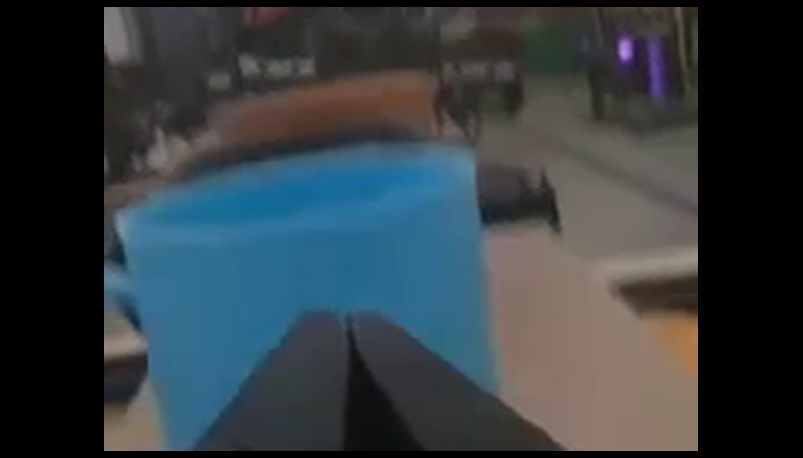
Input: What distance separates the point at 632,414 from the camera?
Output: 29.1 centimeters
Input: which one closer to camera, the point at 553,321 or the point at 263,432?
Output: the point at 263,432
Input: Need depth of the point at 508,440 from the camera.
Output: 7.9 centimeters
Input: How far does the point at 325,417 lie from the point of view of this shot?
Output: 8.1 centimeters
